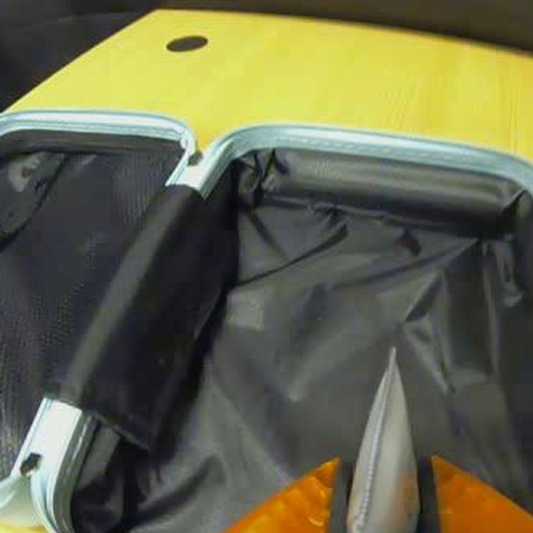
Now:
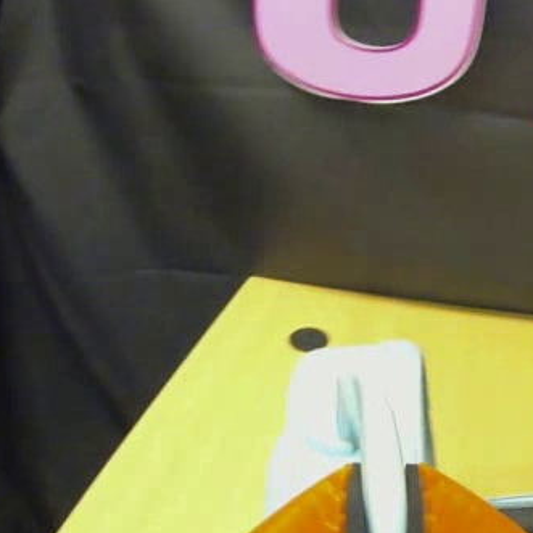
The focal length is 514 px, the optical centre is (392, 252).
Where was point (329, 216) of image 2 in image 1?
out of view
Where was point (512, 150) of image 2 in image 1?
out of view
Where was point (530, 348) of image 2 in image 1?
[419, 61]
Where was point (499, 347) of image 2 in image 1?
[383, 57]
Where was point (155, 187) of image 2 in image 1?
out of view
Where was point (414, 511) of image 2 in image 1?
on the gripper
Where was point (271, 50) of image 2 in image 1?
out of view
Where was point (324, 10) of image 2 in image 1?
out of view
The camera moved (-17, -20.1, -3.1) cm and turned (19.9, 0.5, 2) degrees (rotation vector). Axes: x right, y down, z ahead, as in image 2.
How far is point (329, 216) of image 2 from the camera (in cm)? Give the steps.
Match in image 1: out of view, so can't triangulate
Estimated depth ≈ 74.1 cm
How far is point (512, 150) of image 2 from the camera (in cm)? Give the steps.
Match in image 1: out of view, so can't triangulate
Estimated depth ≈ 64.6 cm
